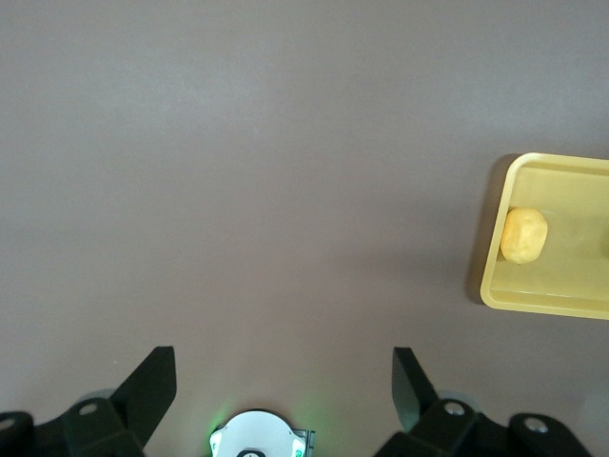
the tray @ 561,287 distance from viewpoint	0.628 meters
pixel 387,343 depth value	0.660 meters
pixel 412,367 to the potato @ 523,235 straight line	0.530 meters
depth of the potato @ 523,235	0.567 meters
camera-to-pixel 130,202 distance	0.616 meters
pixel 161,196 distance to camera	0.612 meters
pixel 161,196 / the tray @ 561,287 distance	0.698 meters
pixel 387,343 / pixel 130,202 distance	0.508 meters
